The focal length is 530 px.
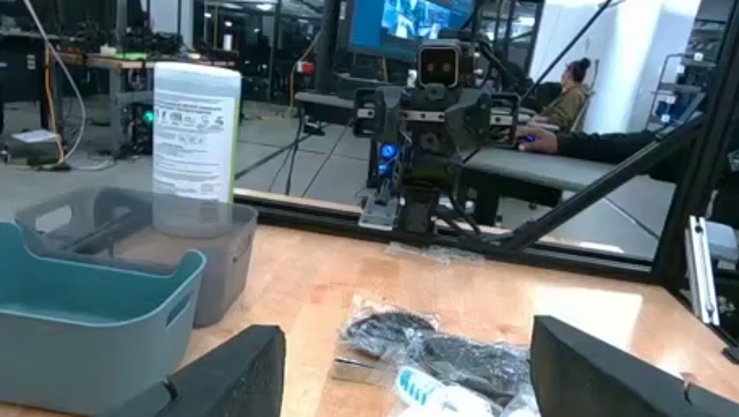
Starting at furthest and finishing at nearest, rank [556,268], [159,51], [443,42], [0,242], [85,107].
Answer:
[159,51] → [85,107] → [556,268] → [443,42] → [0,242]

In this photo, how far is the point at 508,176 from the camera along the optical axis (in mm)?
1138

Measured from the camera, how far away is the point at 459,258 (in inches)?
28.70

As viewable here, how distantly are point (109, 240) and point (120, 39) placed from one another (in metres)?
4.71

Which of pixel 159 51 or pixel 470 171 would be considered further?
pixel 159 51

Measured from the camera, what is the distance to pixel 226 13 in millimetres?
4749

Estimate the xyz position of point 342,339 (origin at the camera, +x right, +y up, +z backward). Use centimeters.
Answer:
(-2.4, -11.9, -46.7)

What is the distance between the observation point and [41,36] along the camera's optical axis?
4.03m

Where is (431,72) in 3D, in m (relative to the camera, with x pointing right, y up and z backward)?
(0.070, 0.152, -0.604)

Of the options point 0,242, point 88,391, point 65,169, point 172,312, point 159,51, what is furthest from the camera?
point 159,51

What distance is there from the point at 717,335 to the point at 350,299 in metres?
0.42

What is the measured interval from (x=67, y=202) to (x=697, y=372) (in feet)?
2.13

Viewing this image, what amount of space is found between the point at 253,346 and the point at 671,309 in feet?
2.30

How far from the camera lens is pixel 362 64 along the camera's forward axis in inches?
52.83

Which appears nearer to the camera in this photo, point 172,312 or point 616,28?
point 172,312

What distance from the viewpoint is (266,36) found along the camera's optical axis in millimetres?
4767

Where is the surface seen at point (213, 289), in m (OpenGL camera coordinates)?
(-0.139, -0.072, -0.458)

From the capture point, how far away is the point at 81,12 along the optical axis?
433.7 centimetres

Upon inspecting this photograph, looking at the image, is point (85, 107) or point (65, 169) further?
point (85, 107)

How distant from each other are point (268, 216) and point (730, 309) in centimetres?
66.8

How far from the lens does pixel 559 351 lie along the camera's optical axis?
0.09m

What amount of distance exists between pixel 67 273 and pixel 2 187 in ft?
11.77

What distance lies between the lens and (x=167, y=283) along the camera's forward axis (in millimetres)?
432
